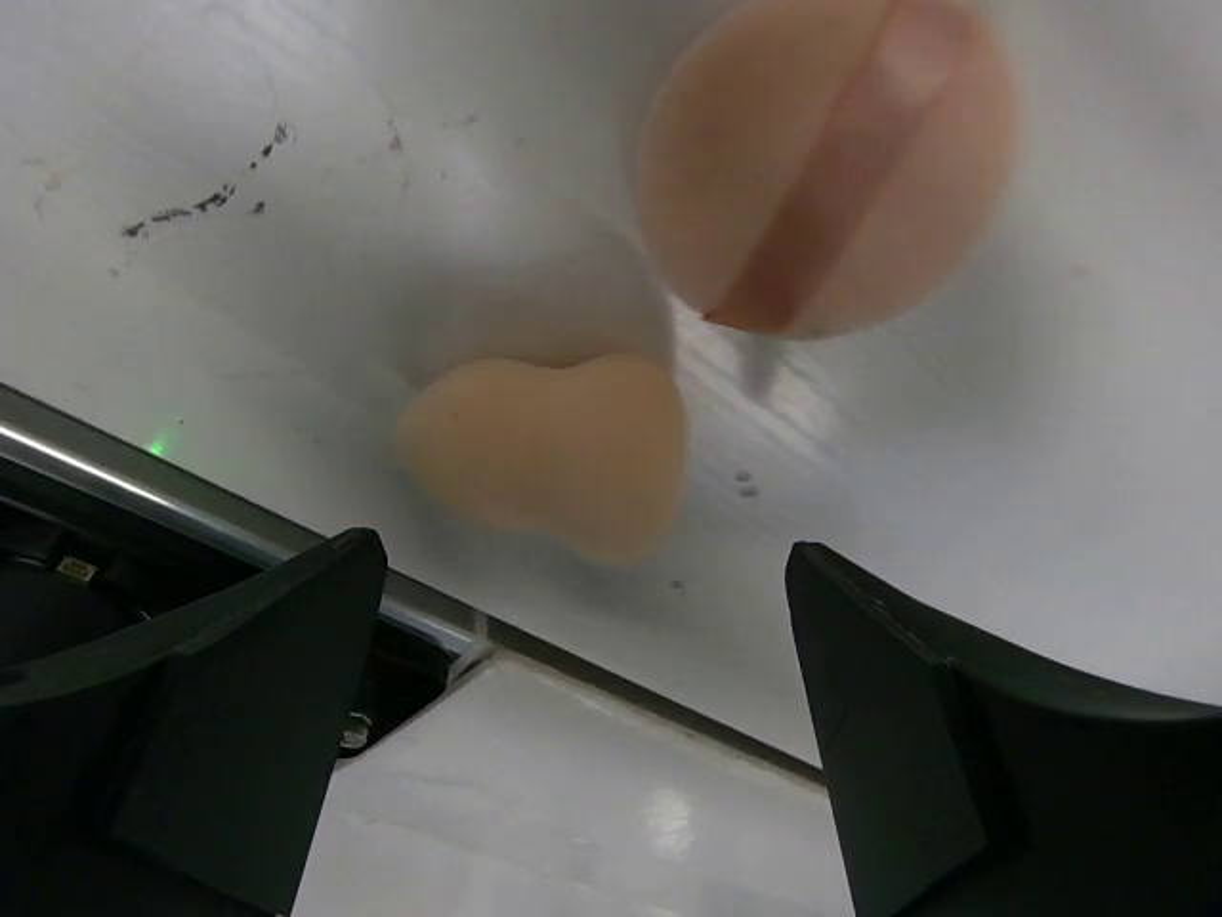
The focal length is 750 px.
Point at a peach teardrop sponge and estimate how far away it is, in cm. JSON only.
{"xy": [543, 459], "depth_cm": 13.1}
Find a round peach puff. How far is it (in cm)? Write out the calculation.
Position in the image: (831, 163)
Edges: (640, 170), (1009, 170)
Apparent size = 1009 - 640 = 369 px
True size ≈ 6.1 cm
Depth = focal length × true size / apparent size = 750 × 6.1 / 369 = 12.4 cm
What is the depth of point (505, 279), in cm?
13.9
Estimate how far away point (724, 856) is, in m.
0.33
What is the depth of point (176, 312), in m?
0.14
